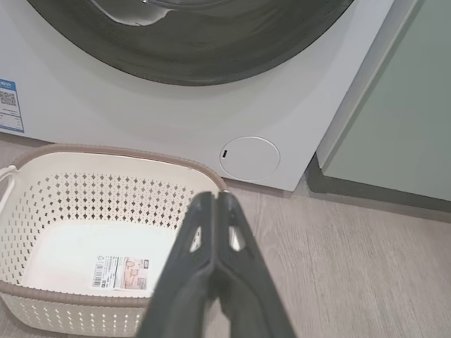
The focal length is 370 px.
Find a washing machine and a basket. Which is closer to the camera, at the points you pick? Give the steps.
Washing machine: pixel (170, 17), depth: about 50.5 cm
Basket: pixel (93, 204), depth: about 60.0 cm
Depths: 50.5 < 60.0
Answer: washing machine
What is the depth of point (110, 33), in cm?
51.9
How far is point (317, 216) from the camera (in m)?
0.764
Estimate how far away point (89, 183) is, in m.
0.579
